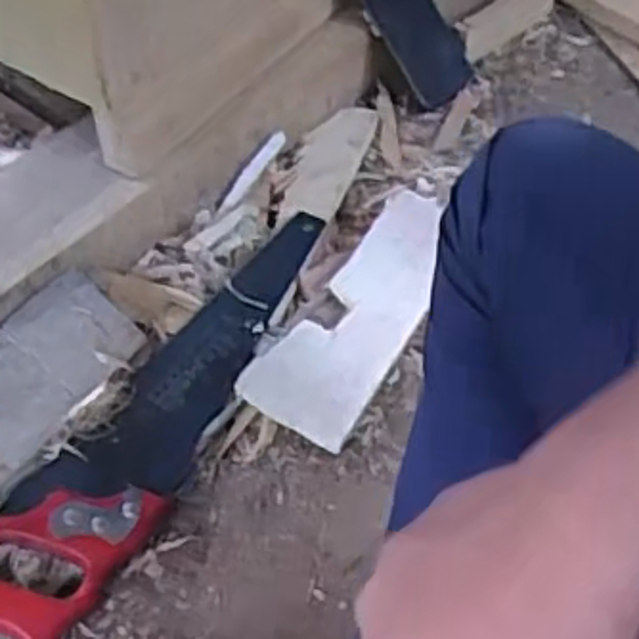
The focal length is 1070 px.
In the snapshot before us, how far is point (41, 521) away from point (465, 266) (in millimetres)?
353

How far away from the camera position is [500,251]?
508 millimetres

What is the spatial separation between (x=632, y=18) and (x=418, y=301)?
40.7cm

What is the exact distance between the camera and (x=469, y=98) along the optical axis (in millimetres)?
1000

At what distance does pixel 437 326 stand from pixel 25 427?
1.118 ft

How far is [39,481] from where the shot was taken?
0.72 metres

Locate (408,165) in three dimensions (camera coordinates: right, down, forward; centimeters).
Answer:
(7.9, -13.6, 97.3)

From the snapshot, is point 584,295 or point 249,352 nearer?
point 584,295

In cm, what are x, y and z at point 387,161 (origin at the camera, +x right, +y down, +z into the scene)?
(6.0, -14.1, 97.7)

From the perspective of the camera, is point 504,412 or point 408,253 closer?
point 504,412

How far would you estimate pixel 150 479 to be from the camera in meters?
0.75

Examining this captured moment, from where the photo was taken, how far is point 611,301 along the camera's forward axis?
487mm

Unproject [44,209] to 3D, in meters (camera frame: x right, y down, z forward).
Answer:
(-0.218, -0.088, 0.849)

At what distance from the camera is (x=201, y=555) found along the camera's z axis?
2.370 ft

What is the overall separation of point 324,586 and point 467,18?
1.956ft

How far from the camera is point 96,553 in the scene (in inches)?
27.28

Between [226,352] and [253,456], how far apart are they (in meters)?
0.08

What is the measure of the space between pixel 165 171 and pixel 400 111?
249 mm

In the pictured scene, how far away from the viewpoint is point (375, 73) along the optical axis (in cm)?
99.8

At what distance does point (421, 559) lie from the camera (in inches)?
12.14

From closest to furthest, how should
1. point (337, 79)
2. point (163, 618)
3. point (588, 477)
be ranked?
point (588, 477)
point (163, 618)
point (337, 79)

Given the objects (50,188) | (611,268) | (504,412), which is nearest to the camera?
(611,268)

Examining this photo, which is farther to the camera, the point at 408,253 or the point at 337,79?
the point at 337,79
